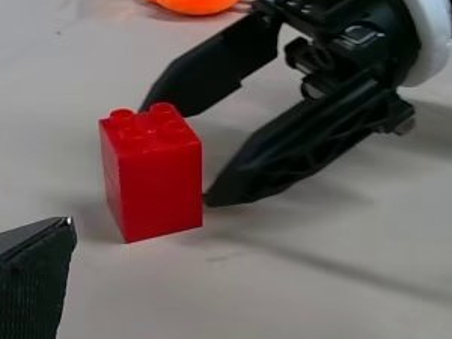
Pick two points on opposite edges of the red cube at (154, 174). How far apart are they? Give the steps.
Actual size: about 4.7 cm
Edges: (147, 111), (161, 236)
Size in the image = sqrt((161 - 147)^2 + (236 - 111)^2) = 126 px
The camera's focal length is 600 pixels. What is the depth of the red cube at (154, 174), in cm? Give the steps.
Depth = focal length * actual size / size in the image = 600 * 4.7 / 126 = 22.4 cm
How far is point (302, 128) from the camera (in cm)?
21.3
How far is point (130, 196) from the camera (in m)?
0.210
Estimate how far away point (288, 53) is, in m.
0.261
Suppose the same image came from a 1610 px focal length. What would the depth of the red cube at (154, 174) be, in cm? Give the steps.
Depth = focal length * actual size / size in the image = 1610 * 4.7 / 126 = 60.1 cm
